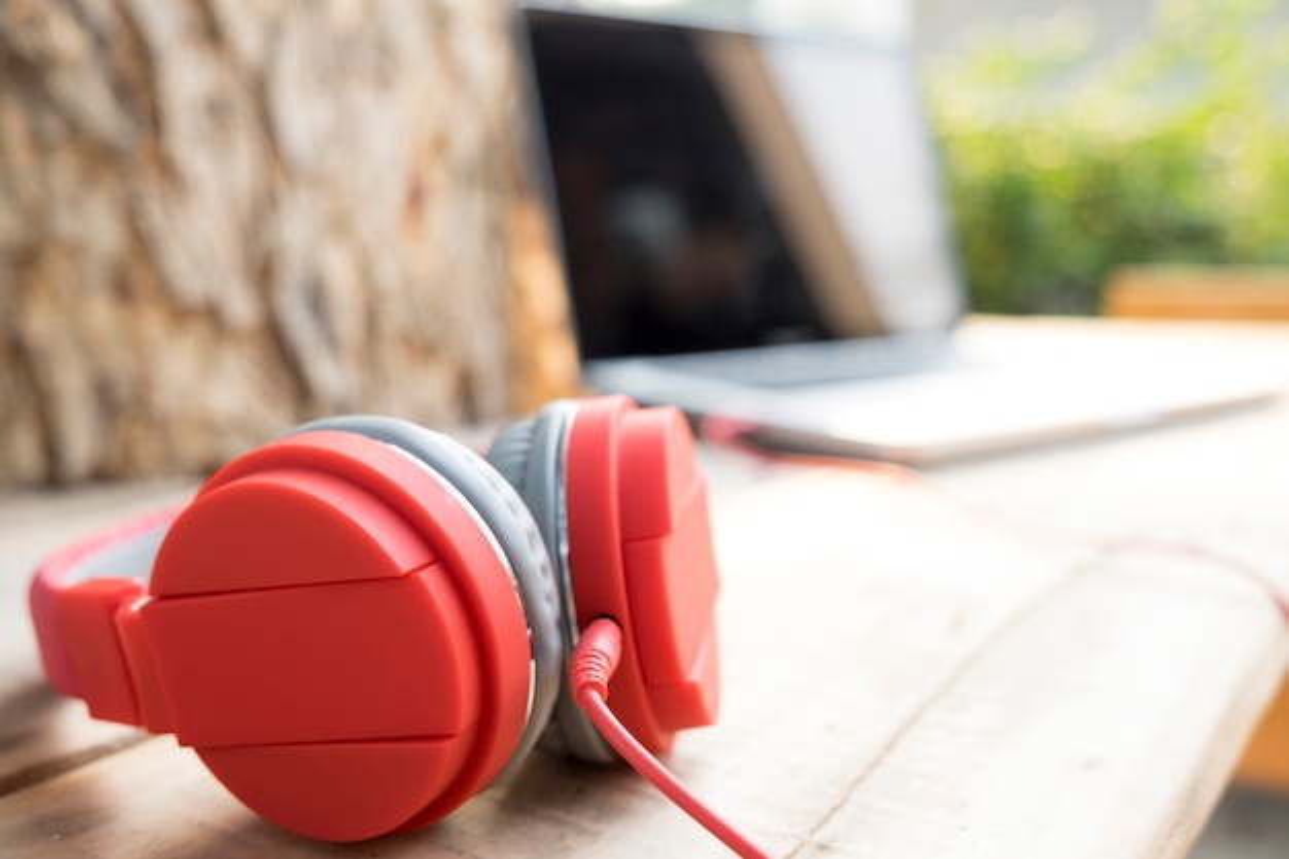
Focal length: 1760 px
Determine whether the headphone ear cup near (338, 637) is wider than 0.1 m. nope
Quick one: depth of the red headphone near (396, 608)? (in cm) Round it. 34 cm
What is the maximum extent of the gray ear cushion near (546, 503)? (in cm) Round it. 8 cm
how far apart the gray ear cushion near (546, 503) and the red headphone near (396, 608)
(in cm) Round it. 5 cm
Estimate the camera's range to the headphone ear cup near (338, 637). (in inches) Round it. 14 in
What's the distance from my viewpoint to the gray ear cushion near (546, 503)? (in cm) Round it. 37 cm
